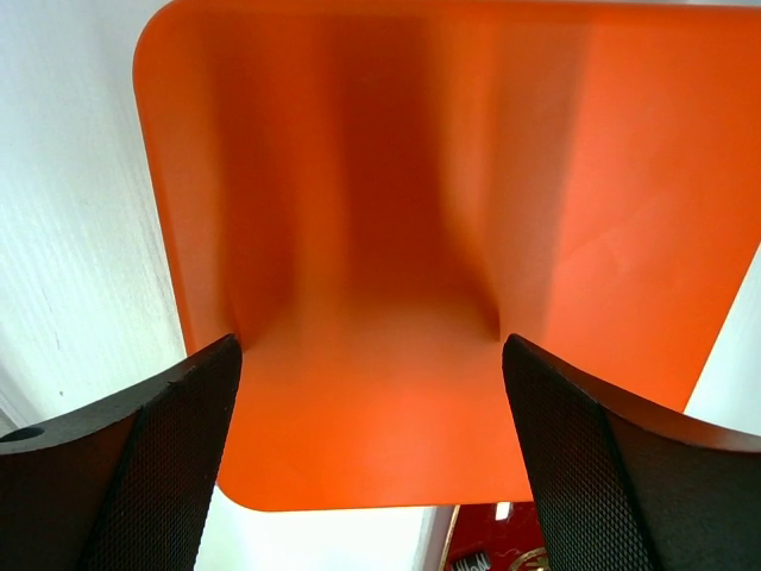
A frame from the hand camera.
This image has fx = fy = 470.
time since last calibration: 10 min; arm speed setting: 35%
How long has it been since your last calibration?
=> It has been 10 minutes since my last calibration.
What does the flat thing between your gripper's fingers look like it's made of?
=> It looks like it's made of smooth plastic.
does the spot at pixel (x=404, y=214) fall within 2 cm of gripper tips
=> no
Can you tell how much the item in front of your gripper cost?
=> No, I can't tell its price from the photo.
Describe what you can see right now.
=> A flat orange object with rounded corners fills most of the view over a whitish surface, with my two dark gripper fingers in front of it and part of a dark red item with a gold design at the bottom.
